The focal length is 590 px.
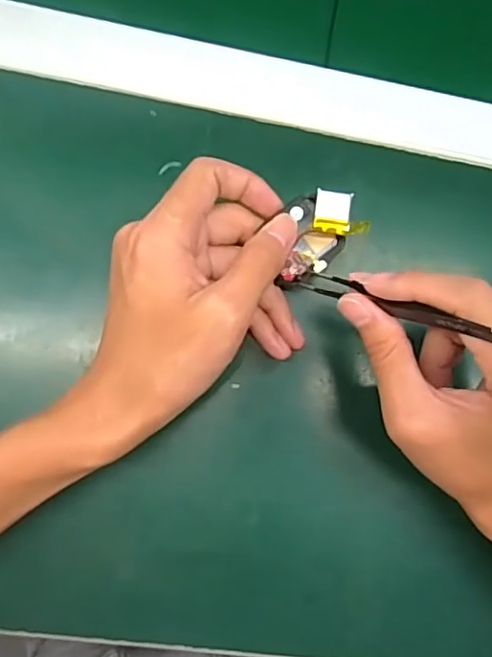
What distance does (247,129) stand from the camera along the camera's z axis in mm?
351

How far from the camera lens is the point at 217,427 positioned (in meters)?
0.34

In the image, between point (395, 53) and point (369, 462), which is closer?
point (369, 462)

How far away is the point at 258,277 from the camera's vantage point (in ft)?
0.92

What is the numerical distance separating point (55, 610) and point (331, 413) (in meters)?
0.18

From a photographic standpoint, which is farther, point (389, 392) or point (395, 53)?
point (395, 53)

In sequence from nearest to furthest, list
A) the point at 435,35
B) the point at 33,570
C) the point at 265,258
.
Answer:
the point at 265,258 < the point at 33,570 < the point at 435,35

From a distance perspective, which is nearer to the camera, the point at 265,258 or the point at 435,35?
the point at 265,258

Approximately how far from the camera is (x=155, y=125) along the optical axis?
0.35 meters

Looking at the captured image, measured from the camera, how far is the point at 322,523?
33.1cm

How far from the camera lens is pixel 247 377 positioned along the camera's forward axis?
0.34m

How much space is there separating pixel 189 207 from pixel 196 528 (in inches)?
6.97

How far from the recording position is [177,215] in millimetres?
271

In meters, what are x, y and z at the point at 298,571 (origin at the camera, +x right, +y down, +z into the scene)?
(0.030, 0.136, 0.328)

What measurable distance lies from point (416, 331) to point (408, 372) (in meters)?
0.04

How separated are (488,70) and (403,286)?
694 mm

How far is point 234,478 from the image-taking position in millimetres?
336

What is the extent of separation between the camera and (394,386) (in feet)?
0.84

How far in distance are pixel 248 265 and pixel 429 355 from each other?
0.324ft

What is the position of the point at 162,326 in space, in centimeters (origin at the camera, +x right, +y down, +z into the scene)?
(-3.6, -0.1, 27.0)

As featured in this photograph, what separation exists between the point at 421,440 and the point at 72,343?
19.7 centimetres

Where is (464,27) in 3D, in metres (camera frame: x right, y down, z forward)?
(0.321, -0.442, 0.826)

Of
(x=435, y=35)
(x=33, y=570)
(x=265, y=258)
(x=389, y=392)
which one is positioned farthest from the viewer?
(x=435, y=35)
